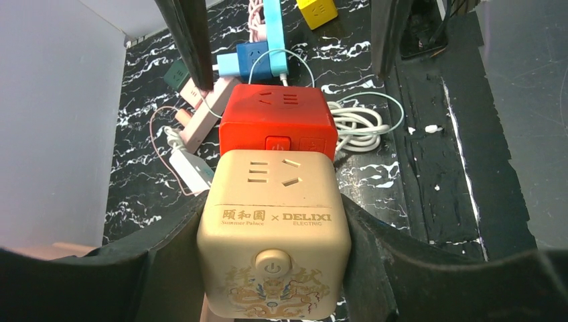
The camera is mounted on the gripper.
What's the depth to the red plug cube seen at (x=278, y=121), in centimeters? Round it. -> Looks like 14 centimeters.
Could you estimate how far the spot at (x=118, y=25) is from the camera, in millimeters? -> Roughly 879 millimeters.
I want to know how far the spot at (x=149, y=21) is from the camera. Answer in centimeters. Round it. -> I'd say 86 centimeters.
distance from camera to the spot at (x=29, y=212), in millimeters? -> That's 600 millimeters.
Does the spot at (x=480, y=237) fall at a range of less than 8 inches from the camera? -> no
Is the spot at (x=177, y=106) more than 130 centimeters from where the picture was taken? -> no
